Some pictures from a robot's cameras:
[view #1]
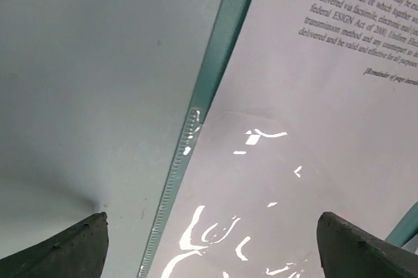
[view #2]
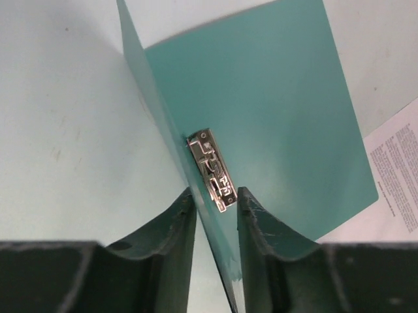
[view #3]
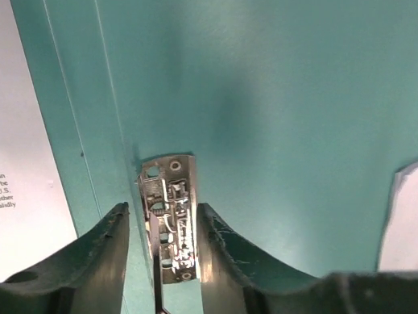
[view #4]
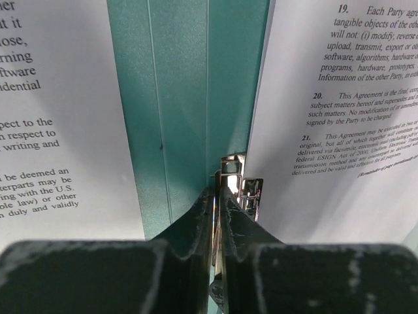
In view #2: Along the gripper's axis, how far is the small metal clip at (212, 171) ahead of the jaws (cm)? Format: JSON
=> {"value_cm": 11.6}
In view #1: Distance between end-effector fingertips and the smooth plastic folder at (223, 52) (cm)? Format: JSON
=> {"value_cm": 6.6}
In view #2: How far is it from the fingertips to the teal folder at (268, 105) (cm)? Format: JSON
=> {"value_cm": 22.4}
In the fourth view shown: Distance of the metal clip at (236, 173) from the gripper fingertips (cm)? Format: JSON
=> {"value_cm": 1.6}
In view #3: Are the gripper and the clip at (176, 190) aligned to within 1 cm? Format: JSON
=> {"value": false}
